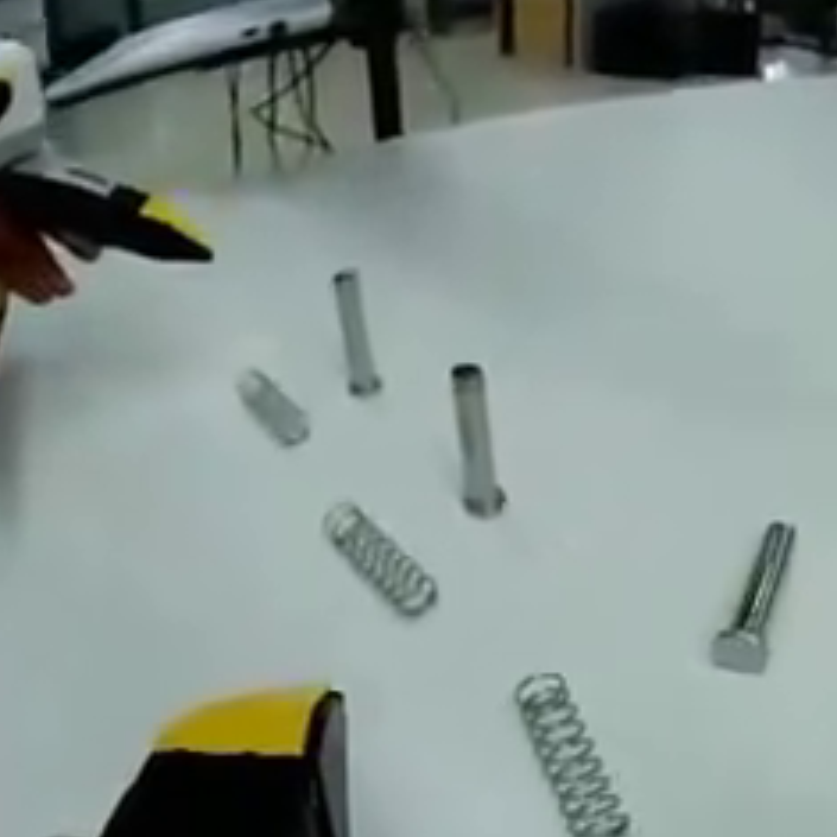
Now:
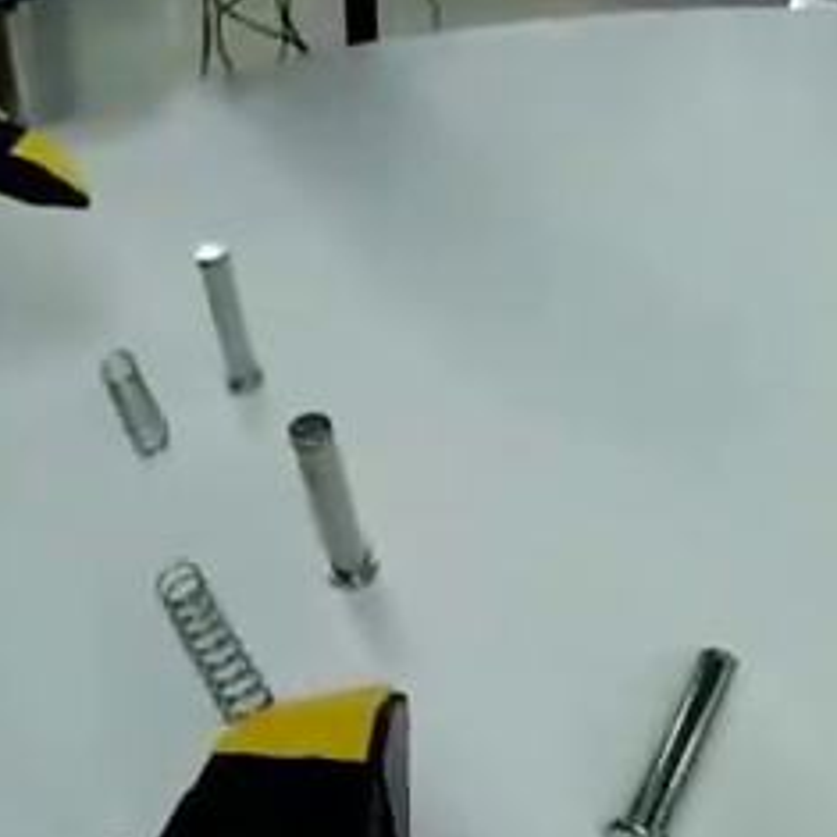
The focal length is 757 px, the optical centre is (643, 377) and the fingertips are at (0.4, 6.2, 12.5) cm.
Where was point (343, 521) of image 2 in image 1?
[484, 459]
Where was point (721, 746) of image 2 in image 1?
[793, 586]
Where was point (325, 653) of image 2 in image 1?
[466, 567]
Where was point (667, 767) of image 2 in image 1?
[757, 594]
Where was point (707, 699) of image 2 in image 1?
[779, 550]
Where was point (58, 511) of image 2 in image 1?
[211, 490]
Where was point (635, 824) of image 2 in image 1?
[741, 631]
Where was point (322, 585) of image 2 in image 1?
[461, 516]
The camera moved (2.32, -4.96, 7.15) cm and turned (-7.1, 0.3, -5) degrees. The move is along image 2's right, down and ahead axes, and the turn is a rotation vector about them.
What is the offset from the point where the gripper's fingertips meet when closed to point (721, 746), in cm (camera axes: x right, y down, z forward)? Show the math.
Same point in image 1: (793, 586)
Lens distortion: too large to triangulate
Depth by eye ≈ 17.8 cm
Right of the camera ≈ 2.0 cm
Down from the camera ≈ 9.5 cm
From the fingertips = (right, down, depth) − fingertips = (2.0, 9.5, 17.8) − (0.4, 6.2, 12.5) = (1.6, 3.3, 5.3) cm
Between the fingers? no
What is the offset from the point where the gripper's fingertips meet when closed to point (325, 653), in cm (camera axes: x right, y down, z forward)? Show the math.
Same point in image 1: (466, 567)
Lens distortion: too large to triangulate
Depth by eye ≈ 18.6 cm
Right of the camera ≈ -8.8 cm
Down from the camera ≈ 7.6 cm
From the fingertips = (right, down, depth) − fingertips = (-8.8, 7.6, 18.6) − (0.4, 6.2, 12.5) = (-9.2, 1.4, 6.1) cm
Between the fingers? no
